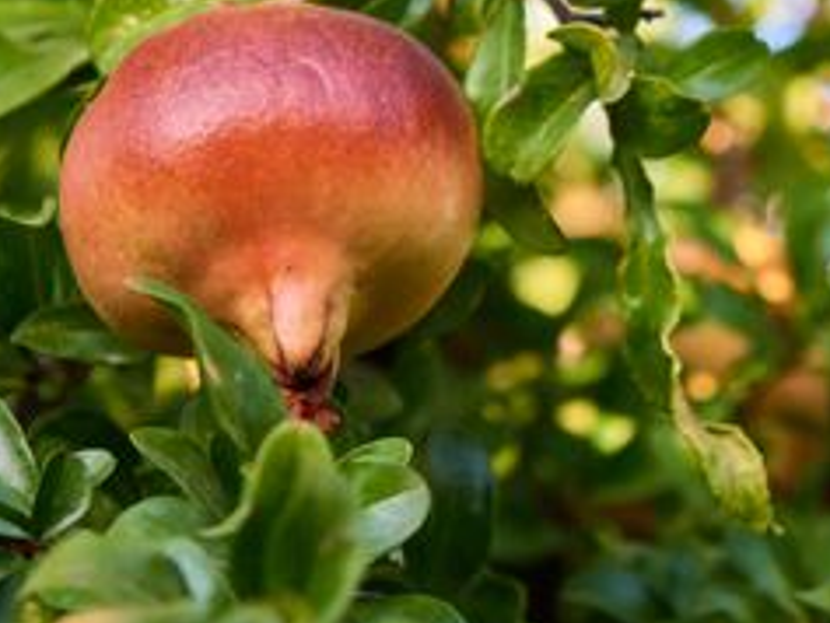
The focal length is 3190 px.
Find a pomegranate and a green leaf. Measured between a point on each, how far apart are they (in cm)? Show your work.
Pomegranate: at (274, 187), depth ≈ 57.2 cm
Green leaf: at (660, 362), depth ≈ 62.6 cm
Difference in the image plane ≈ 7.7 cm
Depth difference = 62.6 − 57.2 = 5.4 cm
Straight-line distance = √(difference in the image plane² + depth difference²) = √(7.7² + 5.4²) = 9.4 cm
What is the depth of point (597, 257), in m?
0.854
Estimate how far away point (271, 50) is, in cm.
57.9
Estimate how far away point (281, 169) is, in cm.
57.2
